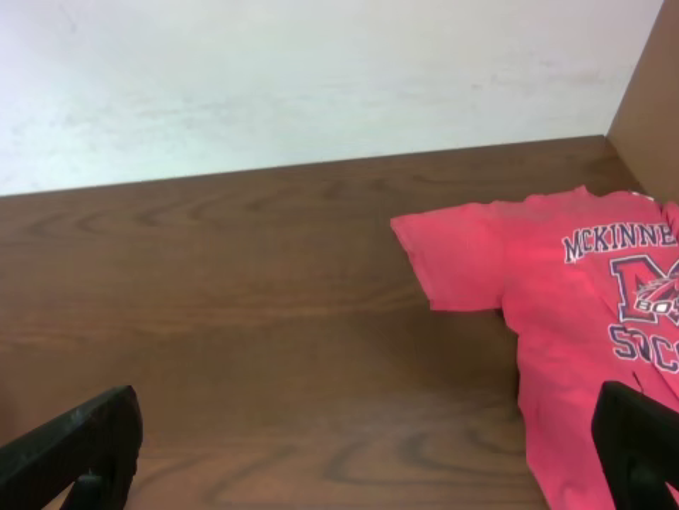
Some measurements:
depth order the surface at column 154, row 251 vs the surface at column 251, row 364 - farther - The surface at column 154, row 251
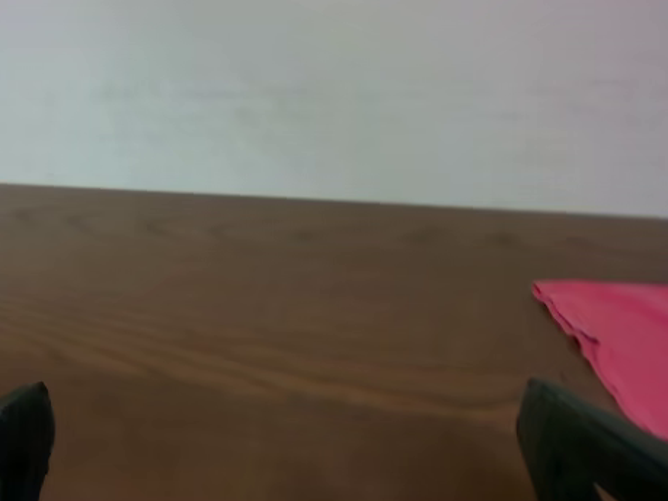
depth order the surface at column 406, row 181 vs the surface at column 632, row 357 - farther - The surface at column 406, row 181
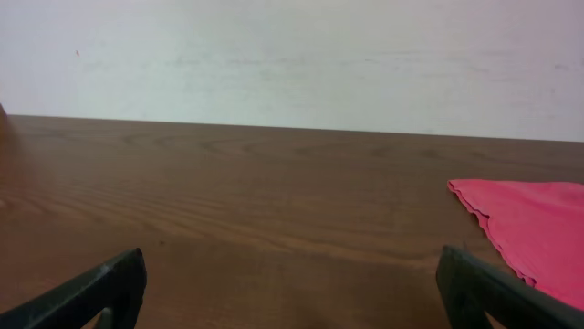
depth order the surface at column 205, row 77 vs the surface at column 573, row 100 - farther - The surface at column 205, row 77
